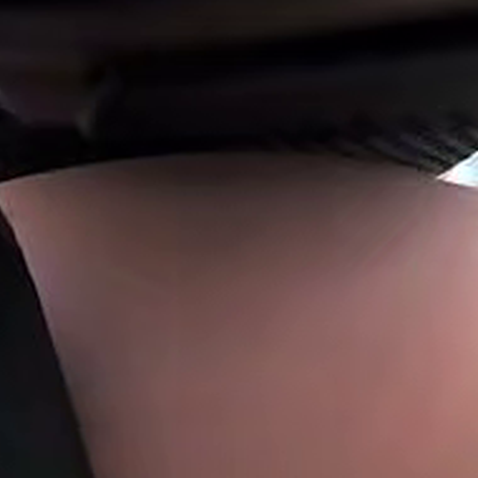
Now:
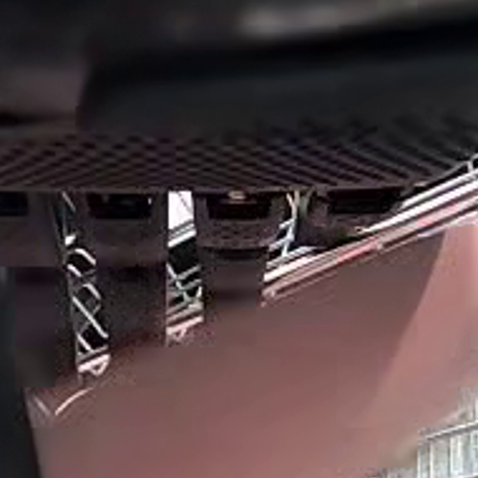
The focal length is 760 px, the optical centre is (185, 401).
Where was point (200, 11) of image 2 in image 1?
on the gripper
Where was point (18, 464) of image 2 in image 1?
on the gripper
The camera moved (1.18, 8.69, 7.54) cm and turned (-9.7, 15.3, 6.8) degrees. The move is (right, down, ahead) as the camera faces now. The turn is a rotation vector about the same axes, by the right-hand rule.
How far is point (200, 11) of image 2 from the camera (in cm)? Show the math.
Same point in image 1: it moves with the camera, so can't triangulate
Depth by eye ≈ 4.9 cm
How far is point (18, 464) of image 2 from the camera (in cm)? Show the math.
Same point in image 1: it moves with the camera, so can't triangulate
Depth by eye ≈ 6.9 cm
